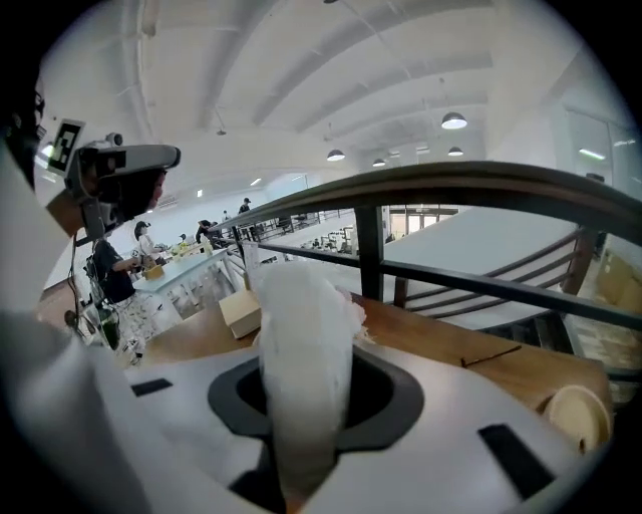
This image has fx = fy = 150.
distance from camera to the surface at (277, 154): 395cm
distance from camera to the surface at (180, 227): 497cm
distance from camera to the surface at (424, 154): 414cm
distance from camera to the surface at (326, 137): 434cm
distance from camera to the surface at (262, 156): 375cm
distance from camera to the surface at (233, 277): 146cm
